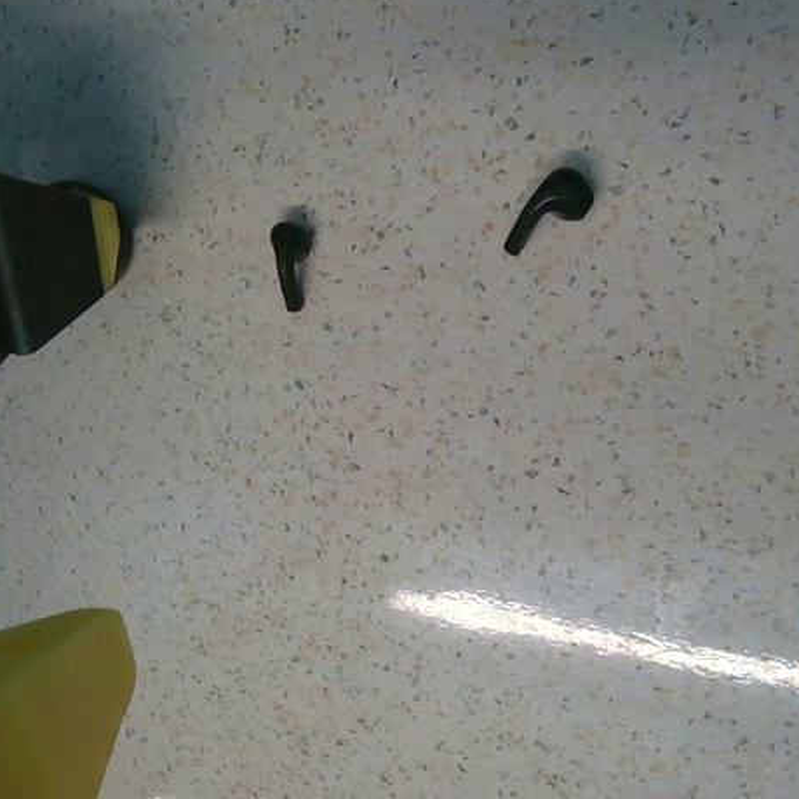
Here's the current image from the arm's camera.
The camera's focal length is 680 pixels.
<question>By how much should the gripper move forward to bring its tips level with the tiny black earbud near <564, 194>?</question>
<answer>It's 13.7 cm.</answer>
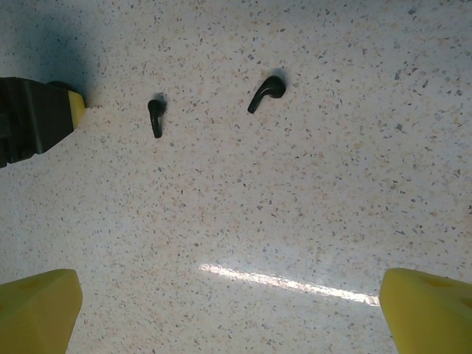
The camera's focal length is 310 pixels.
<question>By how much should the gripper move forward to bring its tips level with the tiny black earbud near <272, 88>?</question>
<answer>It's 14.5 cm.</answer>
